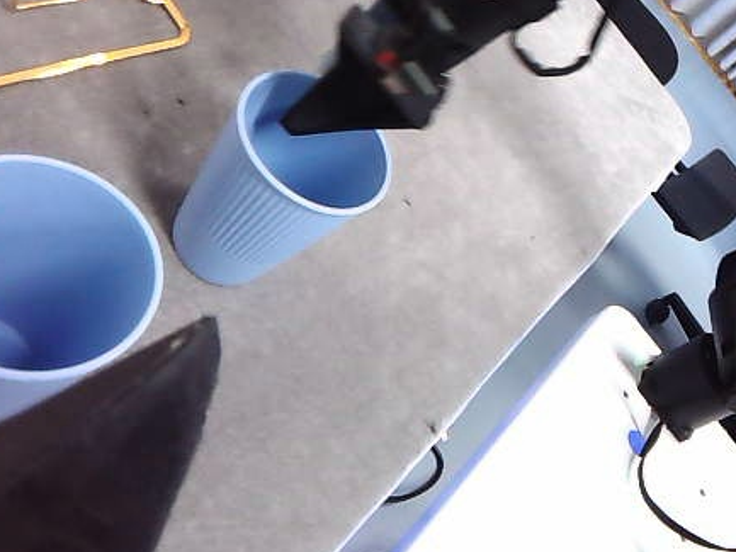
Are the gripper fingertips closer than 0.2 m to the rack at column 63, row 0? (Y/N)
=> N.
